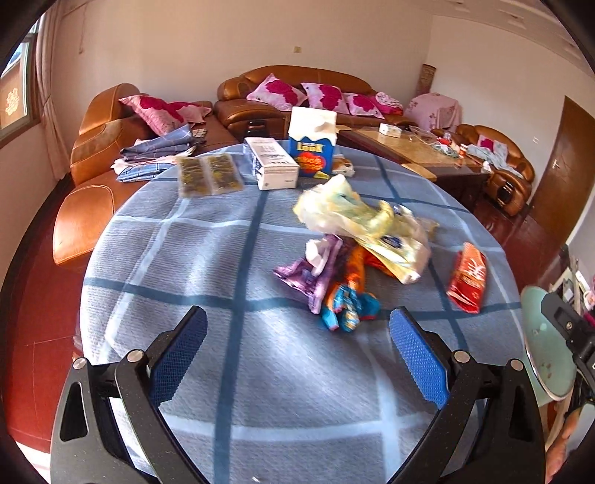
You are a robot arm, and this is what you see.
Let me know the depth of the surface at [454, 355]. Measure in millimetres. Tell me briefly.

From the lens, the surface at [454, 355] is about 62 mm away.

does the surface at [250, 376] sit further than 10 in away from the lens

Nope

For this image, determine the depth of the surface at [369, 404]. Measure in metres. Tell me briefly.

The range from the camera to the surface at [369, 404] is 0.119 m.

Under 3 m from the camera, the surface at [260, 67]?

Yep

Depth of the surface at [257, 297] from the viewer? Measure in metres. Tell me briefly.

In this image, the depth of the surface at [257, 297] is roughly 0.188 m.

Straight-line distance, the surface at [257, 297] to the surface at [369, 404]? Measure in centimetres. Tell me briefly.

A string stretched from the surface at [257, 297] to the surface at [369, 404] would measure 12.3 cm.

